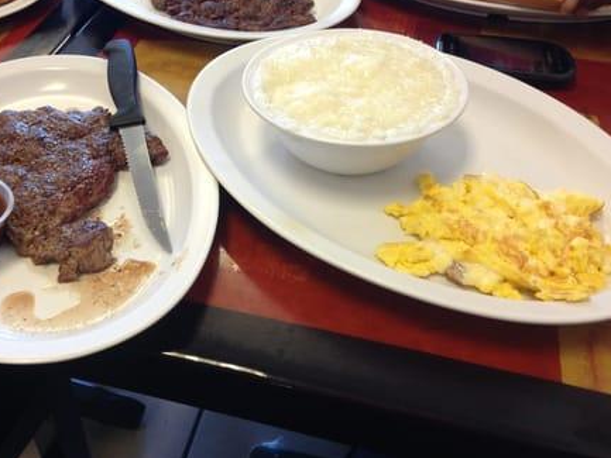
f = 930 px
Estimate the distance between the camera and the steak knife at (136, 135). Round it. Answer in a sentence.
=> The camera is 67 cm from the steak knife at (136, 135).
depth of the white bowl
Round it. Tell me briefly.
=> 61 cm, roughly.
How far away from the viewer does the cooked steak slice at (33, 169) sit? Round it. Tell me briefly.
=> 65 cm from the camera.
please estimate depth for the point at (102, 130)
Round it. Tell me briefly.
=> Approximately 68 cm.
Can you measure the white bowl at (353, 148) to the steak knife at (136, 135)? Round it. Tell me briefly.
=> About 16 cm, straight-line.
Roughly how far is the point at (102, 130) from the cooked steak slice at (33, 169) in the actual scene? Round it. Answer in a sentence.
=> It comes to 6 cm.
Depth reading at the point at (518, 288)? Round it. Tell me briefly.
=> Somewhere near 57 cm.
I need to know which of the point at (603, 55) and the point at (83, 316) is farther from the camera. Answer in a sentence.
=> I'd go with the point at (603, 55).
